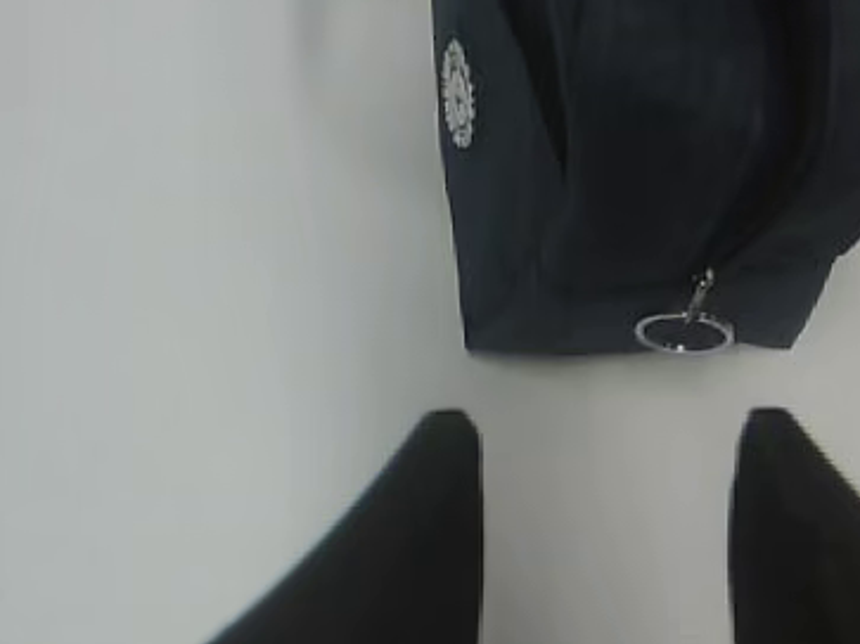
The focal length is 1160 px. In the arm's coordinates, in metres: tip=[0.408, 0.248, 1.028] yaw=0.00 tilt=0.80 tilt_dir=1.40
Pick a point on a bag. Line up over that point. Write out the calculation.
Bag: at (733, 5)
Spot straight below the gripper: (441, 636)
Gap right in the image ≈ 0.051 m
Gap up in the image ≈ 0.135 m
Image right, in the arm's axes = (cos(yaw), sin(yaw)) = (cos(0.00), sin(0.00)) = (1.000, 0.000)
Image up, in the arm's axes = (-sin(yaw), cos(yaw)) = (0.000, 1.000)
Move = gap right · image right + gap up · image up = 0.051 · (1.000, 0.000) + 0.135 · (0.000, 1.000) = (0.051, 0.135) m
Target = tip + move = (0.408, 0.248) + (0.051, 0.135) = (0.459, 0.383) m
Distance to move = √(0.051² + 0.135²) = 0.144 m
Already lined up (within 0.02 m)? 0.144 ≥ 0.02, so no
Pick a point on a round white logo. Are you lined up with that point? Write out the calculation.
Round white logo: at (458, 95)
Spot straight below the gripper: (441, 636)
Gap right in the image ≈ -0.009 m
Gap up in the image ≈ 0.165 m
Image right, in the arm's axes = (cos(yaw), sin(yaw)) = (cos(0.00), sin(0.00)) = (1.000, 0.000)
Image up, in the arm's axes = (-sin(yaw), cos(yaw)) = (0.000, 1.000)
Move = gap right · image right + gap up · image up = -0.009 · (1.000, 0.000) + 0.165 · (0.000, 1.000) = (-0.009, 0.165) m
Target = tip + move = (0.408, 0.248) + (-0.009, 0.165) = (0.399, 0.413) m
Distance to move = √((-0.009)² + 0.165²) = 0.165 m
Lined up (within 0.02 m)? 0.165 ≥ 0.02, so no
